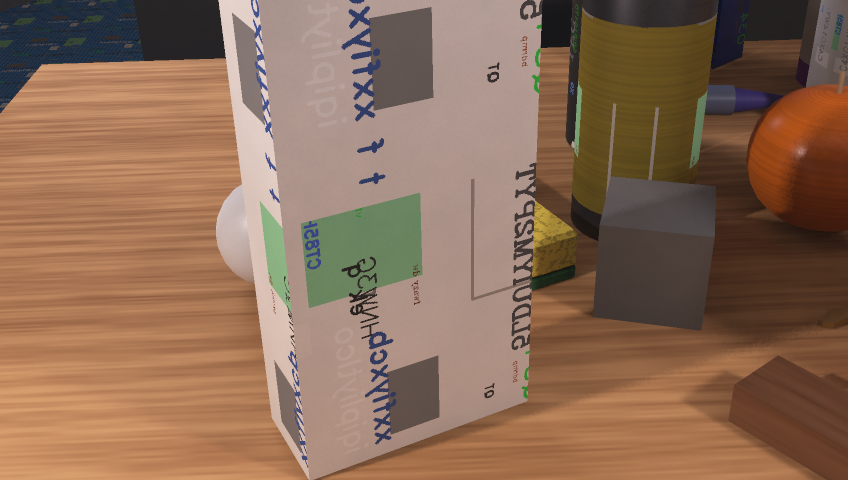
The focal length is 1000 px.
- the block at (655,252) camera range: 40.8 cm.
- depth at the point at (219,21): 103.8 cm.
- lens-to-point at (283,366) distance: 34.0 cm.
